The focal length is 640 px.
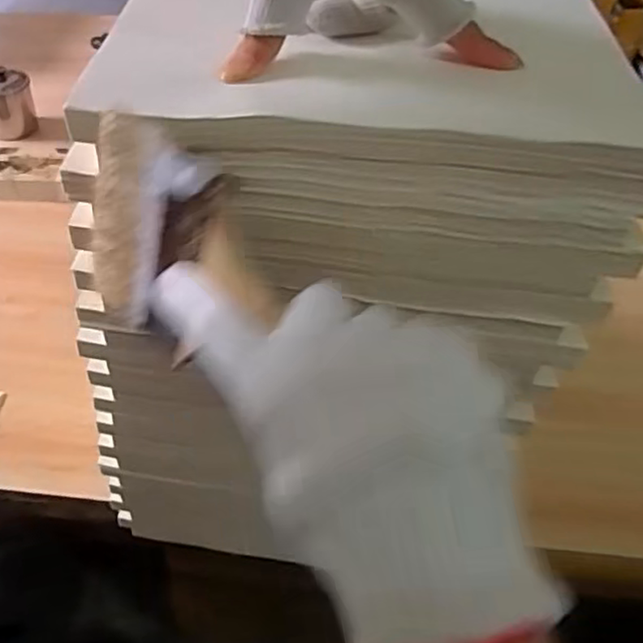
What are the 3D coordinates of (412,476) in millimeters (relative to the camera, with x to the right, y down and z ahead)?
(26, 47, 207)

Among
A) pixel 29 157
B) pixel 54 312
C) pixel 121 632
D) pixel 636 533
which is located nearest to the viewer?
pixel 636 533

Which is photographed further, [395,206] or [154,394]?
[154,394]

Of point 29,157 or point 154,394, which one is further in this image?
point 29,157

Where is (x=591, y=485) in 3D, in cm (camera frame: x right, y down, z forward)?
(25.3, 15.6, 68.9)

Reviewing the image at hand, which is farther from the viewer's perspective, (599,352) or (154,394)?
(599,352)

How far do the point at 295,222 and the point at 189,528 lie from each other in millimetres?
363

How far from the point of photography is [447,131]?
10.95 inches

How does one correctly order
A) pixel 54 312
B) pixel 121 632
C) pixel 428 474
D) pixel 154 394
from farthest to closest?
pixel 121 632 → pixel 54 312 → pixel 154 394 → pixel 428 474

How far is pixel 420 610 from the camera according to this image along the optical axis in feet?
0.64

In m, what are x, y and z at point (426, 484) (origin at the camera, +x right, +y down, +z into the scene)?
(0.030, 0.049, 0.206)

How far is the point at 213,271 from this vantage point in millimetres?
271

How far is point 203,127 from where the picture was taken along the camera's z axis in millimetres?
274

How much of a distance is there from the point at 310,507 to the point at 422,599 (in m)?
0.04

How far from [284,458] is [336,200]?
0.13m

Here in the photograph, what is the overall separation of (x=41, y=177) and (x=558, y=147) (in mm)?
837

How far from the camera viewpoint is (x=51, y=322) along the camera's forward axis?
75.7cm

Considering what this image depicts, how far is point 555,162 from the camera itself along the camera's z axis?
29.0 centimetres

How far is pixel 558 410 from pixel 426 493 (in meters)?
0.59

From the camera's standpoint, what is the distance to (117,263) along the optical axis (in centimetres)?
30.8

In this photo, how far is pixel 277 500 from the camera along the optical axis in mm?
223

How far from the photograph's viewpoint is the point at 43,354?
0.72 metres

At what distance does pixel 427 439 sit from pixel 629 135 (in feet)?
0.56
